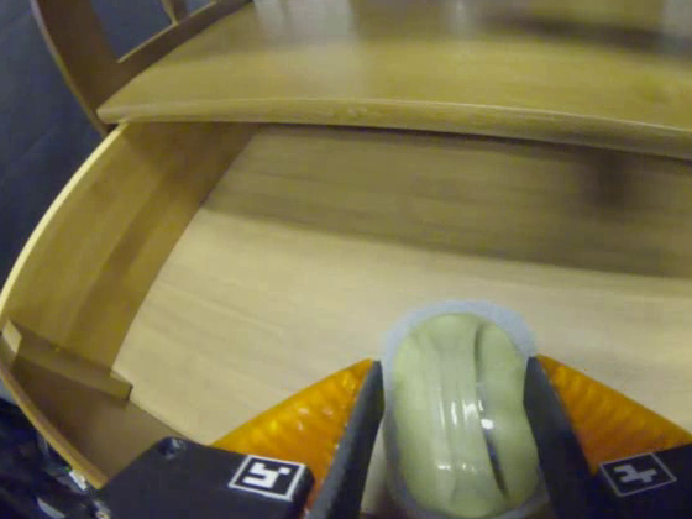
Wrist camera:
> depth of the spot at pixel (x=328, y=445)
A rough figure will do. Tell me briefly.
From the viewpoint of this photo, the spot at pixel (x=328, y=445) is 10cm away.
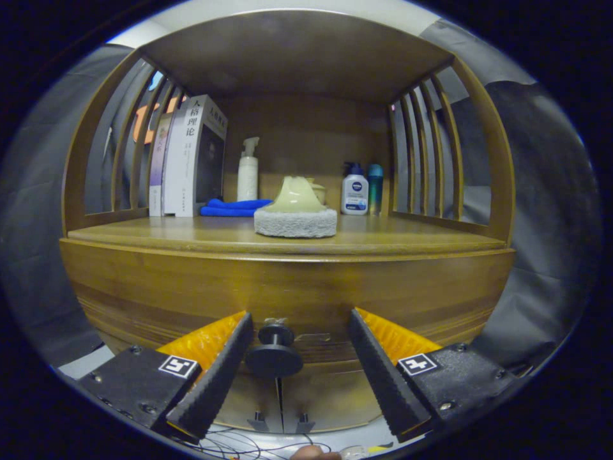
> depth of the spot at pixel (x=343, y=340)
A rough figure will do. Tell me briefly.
From the viewpoint of this photo, the spot at pixel (x=343, y=340) is 15cm away.
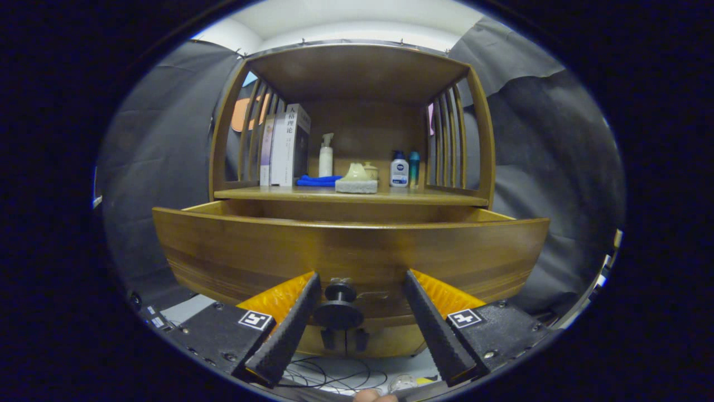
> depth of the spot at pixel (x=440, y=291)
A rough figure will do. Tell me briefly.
From the viewpoint of this photo, the spot at pixel (x=440, y=291) is 10cm away.
